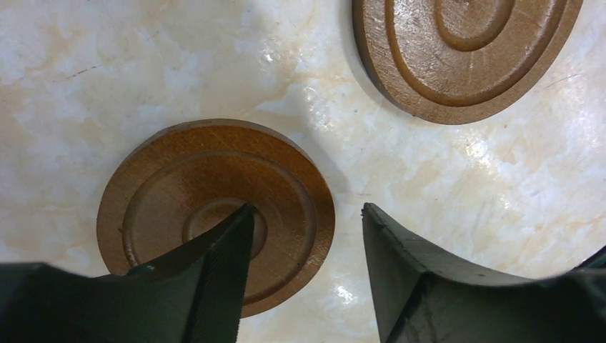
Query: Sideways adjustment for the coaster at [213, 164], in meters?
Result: Left by 0.042 m.
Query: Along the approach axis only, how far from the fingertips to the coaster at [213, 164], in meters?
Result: 0.008 m.
